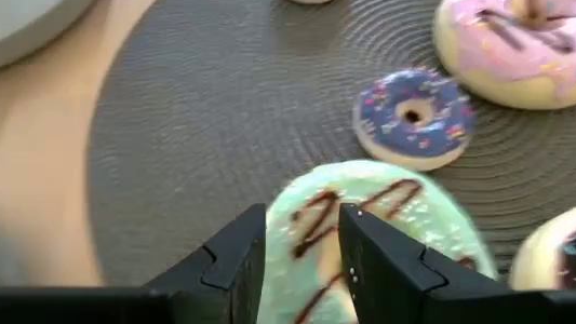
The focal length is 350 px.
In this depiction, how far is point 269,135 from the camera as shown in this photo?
6.65 inches

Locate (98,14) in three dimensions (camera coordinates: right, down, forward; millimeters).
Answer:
(-124, -96, 221)

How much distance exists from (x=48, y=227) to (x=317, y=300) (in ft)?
0.426

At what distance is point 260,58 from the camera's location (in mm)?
192

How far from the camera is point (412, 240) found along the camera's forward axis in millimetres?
80

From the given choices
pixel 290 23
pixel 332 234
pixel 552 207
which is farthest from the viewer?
pixel 290 23

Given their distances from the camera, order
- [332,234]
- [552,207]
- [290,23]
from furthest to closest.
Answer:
[290,23] > [552,207] > [332,234]

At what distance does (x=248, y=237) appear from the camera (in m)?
0.079

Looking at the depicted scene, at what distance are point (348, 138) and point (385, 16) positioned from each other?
0.271 feet

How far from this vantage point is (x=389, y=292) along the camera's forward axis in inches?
2.89

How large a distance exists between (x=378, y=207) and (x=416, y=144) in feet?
0.122

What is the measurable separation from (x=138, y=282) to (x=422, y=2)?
0.205 metres

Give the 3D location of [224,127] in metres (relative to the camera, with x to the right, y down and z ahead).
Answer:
(-0.032, -0.017, 0.173)

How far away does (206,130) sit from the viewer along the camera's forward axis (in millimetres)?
173

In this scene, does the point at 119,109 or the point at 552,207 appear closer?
the point at 552,207

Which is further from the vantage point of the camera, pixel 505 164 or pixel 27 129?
pixel 27 129

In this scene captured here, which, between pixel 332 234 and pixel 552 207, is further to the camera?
pixel 552 207

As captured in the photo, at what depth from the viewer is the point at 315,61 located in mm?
188

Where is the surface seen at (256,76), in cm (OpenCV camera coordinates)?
(-1.7, -4.6, 18.6)

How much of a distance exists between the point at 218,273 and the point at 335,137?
4.48 inches

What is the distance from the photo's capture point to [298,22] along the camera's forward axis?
0.202 m

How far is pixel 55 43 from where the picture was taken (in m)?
0.212
